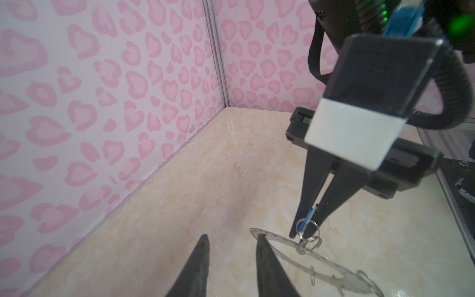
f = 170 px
Query: Work out how far left or right the blue-tagged key at (309, 214) is from the claw. Use m. Tell me briefly.
Result: 0.065 m to the right or so.
Query: I need the approach-axis distance from the fingertips to the blue-tagged key at (309, 214). Use m. Tell me briefly.
Result: The blue-tagged key at (309, 214): 0.038 m.
